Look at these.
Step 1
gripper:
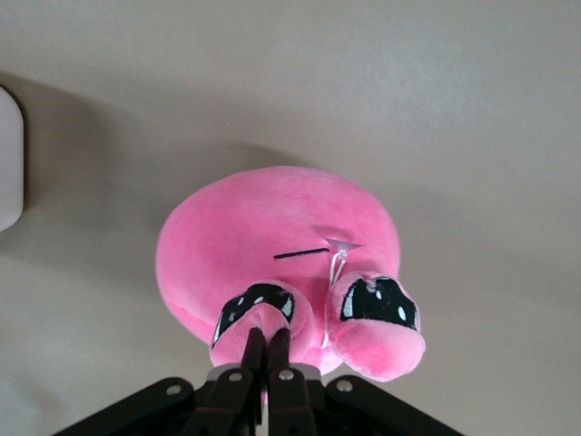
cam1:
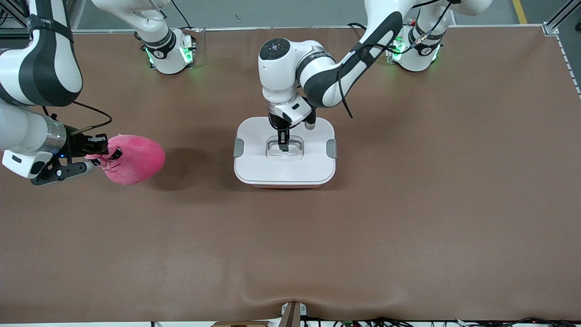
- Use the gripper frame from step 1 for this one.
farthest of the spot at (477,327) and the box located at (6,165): The spot at (477,327).
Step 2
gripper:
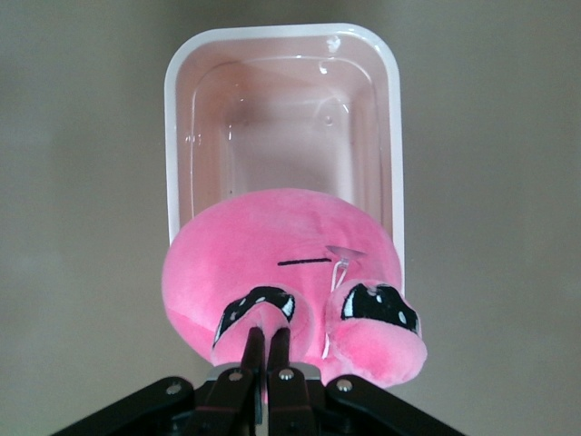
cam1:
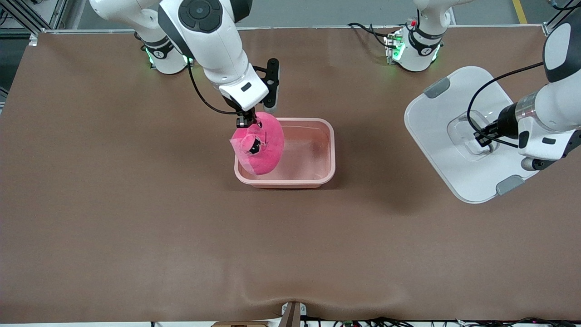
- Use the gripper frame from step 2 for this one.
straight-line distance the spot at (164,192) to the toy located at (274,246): 324mm.
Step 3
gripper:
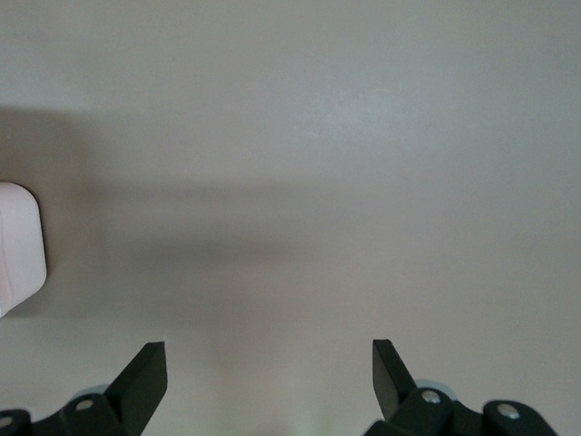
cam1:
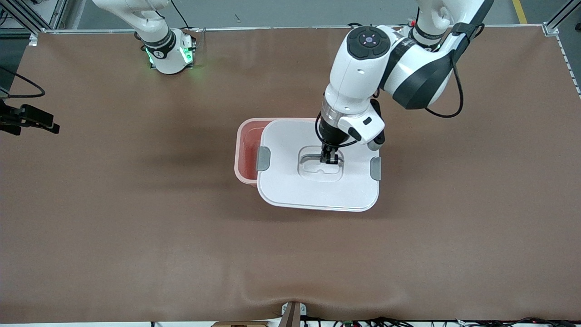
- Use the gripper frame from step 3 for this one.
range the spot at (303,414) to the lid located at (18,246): 558mm.
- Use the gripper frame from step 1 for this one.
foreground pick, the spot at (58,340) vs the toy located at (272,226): The toy located at (272,226).
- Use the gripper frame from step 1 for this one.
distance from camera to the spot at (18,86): 424mm.
